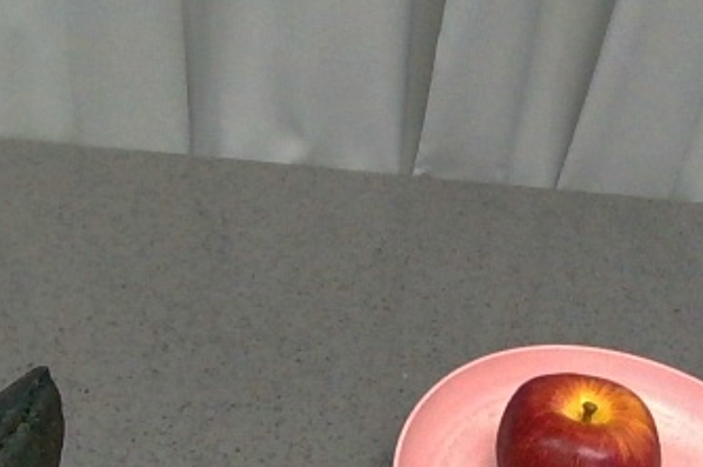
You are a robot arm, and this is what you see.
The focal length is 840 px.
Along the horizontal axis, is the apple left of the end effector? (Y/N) N
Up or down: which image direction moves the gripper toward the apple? Down
